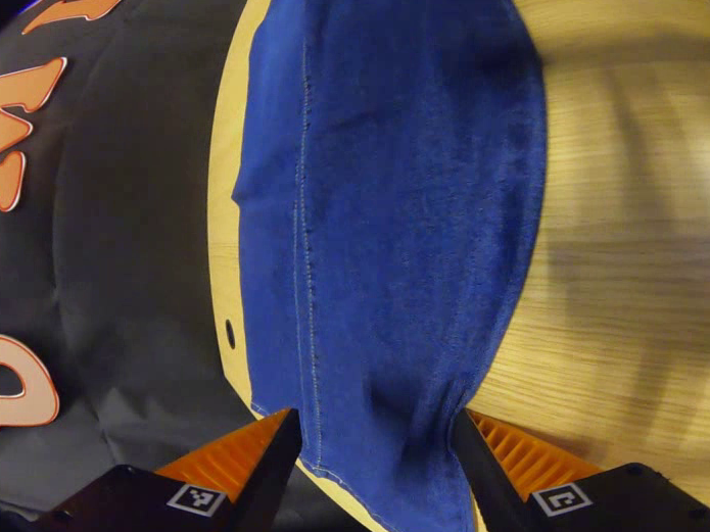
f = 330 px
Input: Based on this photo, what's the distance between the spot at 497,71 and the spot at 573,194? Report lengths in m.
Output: 0.069m
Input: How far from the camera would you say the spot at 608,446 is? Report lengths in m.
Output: 0.081m
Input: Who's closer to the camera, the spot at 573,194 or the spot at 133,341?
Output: the spot at 573,194
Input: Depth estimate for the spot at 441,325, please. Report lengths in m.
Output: 0.145m
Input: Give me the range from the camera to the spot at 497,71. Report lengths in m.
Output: 0.108m
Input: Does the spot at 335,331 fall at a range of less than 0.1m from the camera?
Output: no
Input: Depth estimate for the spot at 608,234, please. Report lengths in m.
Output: 0.087m
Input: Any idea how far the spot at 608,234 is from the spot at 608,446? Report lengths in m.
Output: 0.096m
